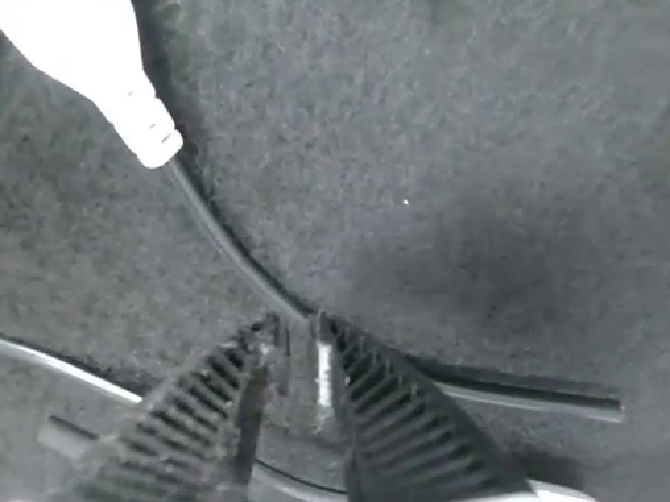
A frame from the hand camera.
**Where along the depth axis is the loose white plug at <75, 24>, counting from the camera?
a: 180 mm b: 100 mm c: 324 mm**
b

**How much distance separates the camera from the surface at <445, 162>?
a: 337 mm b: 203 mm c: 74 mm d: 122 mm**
d

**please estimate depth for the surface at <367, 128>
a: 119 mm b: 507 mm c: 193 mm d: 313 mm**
a

